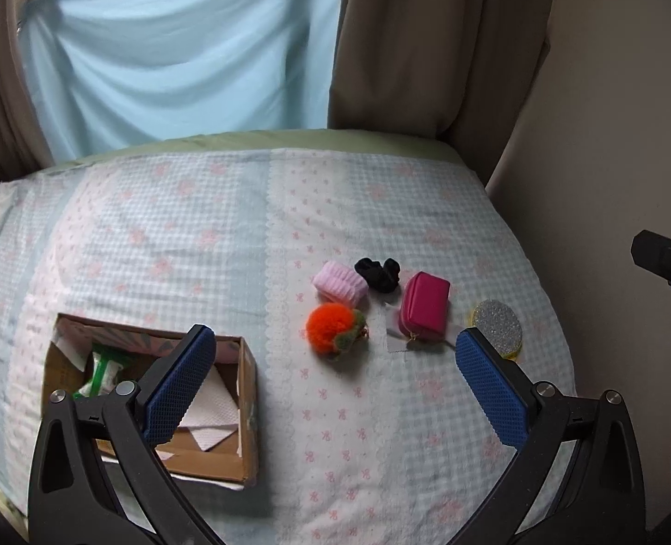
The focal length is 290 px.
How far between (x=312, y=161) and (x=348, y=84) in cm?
23.6

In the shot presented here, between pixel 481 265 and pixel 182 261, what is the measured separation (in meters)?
0.566

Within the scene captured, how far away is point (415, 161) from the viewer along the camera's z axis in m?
0.695

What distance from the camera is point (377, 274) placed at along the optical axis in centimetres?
44.0

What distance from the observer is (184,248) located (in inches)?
18.45

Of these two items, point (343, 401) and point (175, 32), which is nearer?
point (343, 401)

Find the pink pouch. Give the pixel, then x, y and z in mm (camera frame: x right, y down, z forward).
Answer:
(424, 305), at (131, 50, 404)

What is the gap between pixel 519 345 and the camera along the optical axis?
1.360ft

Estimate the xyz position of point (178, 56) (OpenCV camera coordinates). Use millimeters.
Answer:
(-489, -650, 582)

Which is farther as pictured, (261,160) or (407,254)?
(261,160)

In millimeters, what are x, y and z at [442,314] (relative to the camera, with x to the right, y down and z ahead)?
(159, 64, 401)

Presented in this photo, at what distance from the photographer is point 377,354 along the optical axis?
0.402 meters

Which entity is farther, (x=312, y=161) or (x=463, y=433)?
(x=312, y=161)

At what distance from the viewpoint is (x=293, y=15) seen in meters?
0.562

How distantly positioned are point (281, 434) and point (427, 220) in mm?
481

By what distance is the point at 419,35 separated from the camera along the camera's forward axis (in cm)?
48.0

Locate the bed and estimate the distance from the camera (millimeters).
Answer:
(244,241), 492 millimeters

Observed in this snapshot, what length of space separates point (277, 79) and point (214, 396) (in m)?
0.871

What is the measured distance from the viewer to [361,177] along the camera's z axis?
0.623 m
